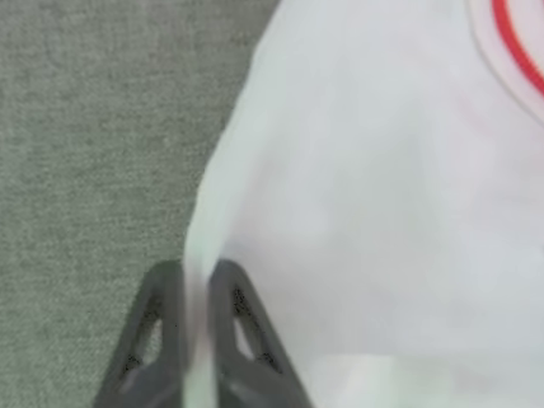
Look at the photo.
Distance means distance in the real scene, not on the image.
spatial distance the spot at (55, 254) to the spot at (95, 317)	1.8 centimeters
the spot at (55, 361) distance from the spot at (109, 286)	2.3 centimeters
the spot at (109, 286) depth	14.7 centimeters
